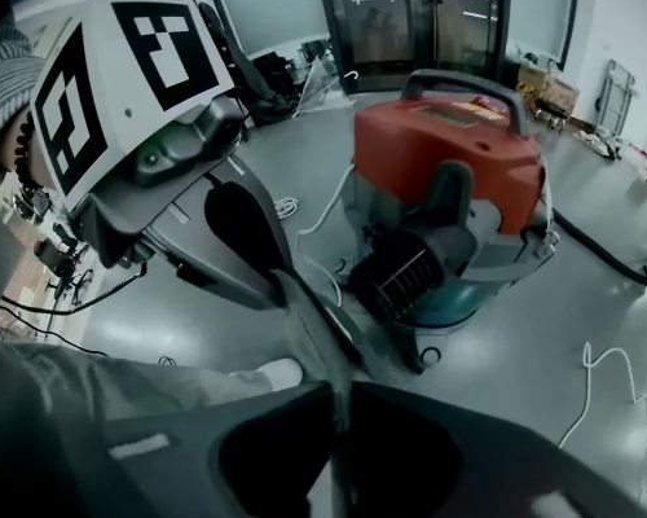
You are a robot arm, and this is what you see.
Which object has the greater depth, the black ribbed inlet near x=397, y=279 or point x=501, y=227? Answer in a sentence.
The more distant is point x=501, y=227.
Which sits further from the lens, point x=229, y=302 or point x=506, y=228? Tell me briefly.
point x=229, y=302
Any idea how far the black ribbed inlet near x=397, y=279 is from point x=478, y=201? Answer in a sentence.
I get 9.5 cm.
